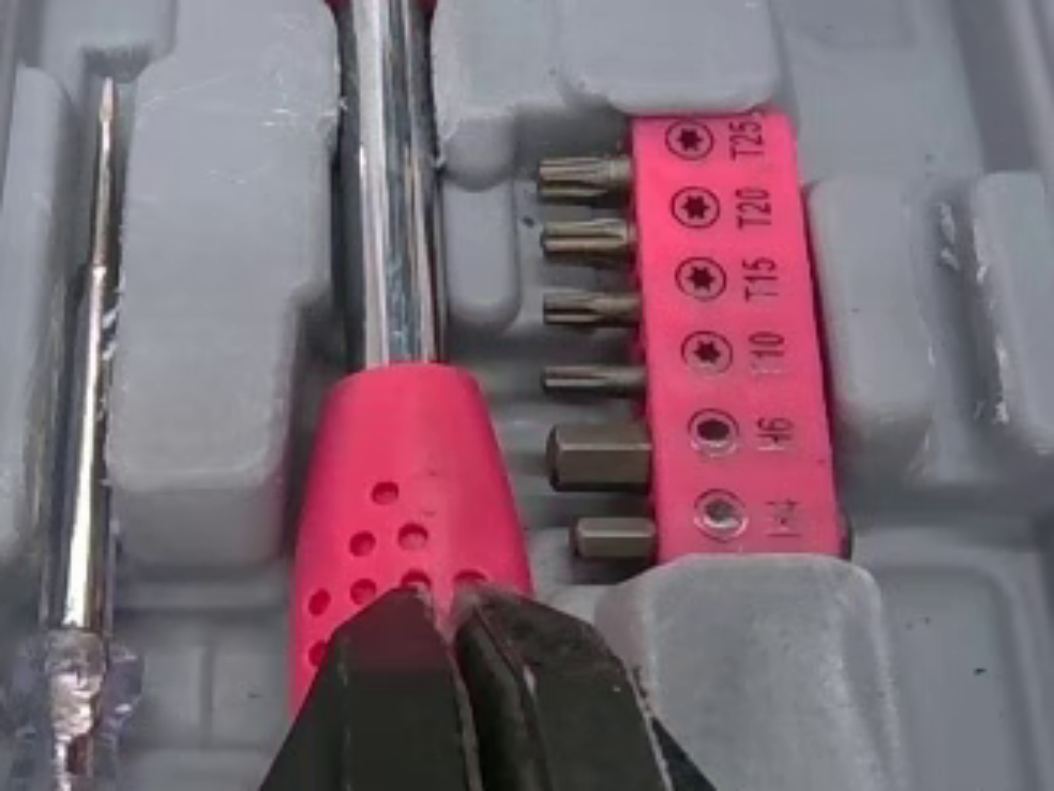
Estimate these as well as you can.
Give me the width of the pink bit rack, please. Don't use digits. sixteen millimetres
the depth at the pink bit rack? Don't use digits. one hundred fifteen millimetres
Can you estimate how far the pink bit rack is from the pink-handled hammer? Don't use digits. thirty-one millimetres
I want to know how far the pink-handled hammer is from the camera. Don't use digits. one hundred twenty-four millimetres
